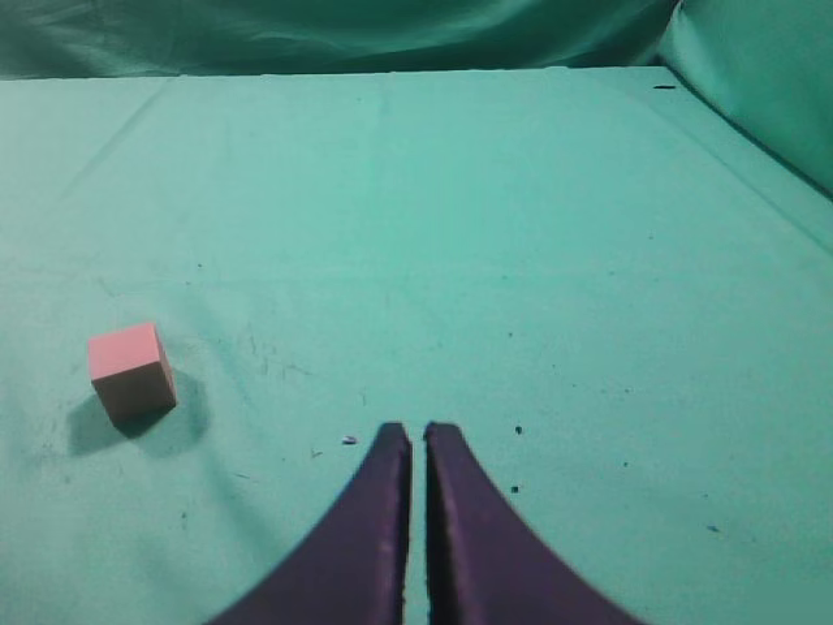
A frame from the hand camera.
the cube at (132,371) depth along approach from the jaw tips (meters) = 0.153
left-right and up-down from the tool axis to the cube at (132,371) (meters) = left: 0.125 / down: 0.081
